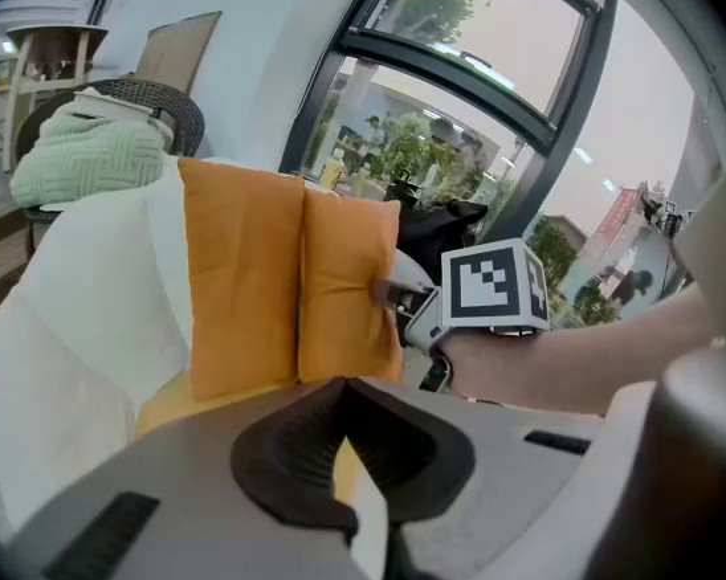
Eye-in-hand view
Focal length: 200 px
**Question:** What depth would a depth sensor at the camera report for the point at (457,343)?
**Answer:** Roughly 16.6 centimetres

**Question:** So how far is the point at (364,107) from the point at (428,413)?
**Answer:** Roughly 97.2 centimetres

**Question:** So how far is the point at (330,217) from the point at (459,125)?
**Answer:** Roughly 75.2 centimetres

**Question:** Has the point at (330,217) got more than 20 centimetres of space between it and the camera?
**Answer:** Yes

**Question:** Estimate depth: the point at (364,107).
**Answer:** Roughly 63.8 centimetres

